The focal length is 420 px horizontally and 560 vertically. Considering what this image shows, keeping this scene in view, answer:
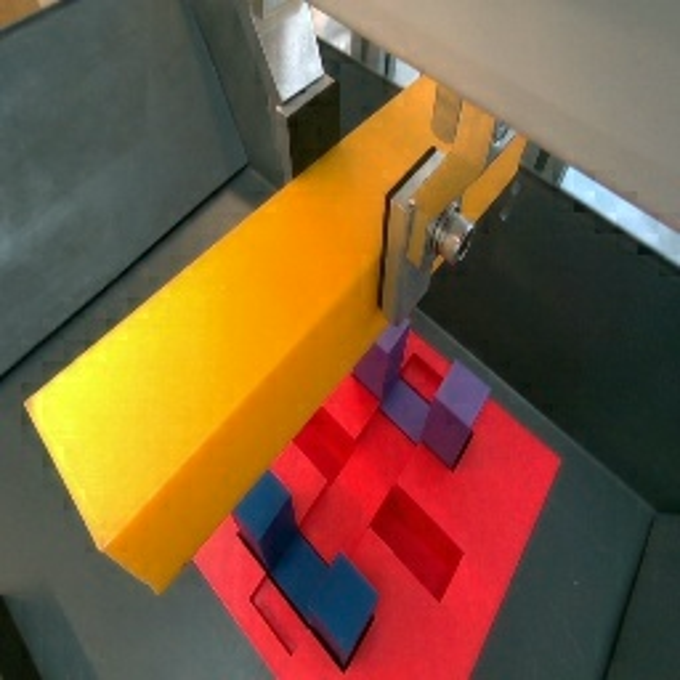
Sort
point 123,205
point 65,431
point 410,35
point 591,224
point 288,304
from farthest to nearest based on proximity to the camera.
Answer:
point 123,205 → point 591,224 → point 288,304 → point 65,431 → point 410,35

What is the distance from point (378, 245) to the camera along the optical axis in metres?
0.123

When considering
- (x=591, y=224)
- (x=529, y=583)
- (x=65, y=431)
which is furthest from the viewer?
(x=529, y=583)

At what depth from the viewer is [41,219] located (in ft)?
1.414

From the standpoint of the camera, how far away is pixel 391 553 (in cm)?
29.9

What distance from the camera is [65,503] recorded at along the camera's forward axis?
36.6 cm

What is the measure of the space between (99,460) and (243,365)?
0.035 meters

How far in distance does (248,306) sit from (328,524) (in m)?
0.238

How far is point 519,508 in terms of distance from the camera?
31.4 centimetres

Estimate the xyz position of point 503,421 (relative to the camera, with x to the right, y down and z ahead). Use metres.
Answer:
(0.143, 0.051, 0.345)

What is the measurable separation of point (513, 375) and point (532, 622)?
0.548 ft

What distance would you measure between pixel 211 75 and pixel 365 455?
16.36 inches

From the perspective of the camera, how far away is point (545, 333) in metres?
0.368

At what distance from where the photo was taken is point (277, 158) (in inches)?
19.87

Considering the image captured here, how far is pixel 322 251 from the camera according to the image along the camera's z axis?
0.122 meters

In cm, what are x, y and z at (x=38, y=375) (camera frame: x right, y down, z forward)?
(-30.1, 2.8, 42.0)

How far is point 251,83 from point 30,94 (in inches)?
8.92

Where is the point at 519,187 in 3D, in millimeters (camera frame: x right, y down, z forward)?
(149, -91, 329)

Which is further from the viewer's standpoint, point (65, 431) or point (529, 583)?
point (529, 583)

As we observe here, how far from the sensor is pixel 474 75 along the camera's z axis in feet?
0.205

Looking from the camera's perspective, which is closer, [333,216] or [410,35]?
[410,35]

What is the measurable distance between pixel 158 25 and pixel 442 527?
1.695 feet

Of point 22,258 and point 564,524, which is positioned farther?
point 22,258
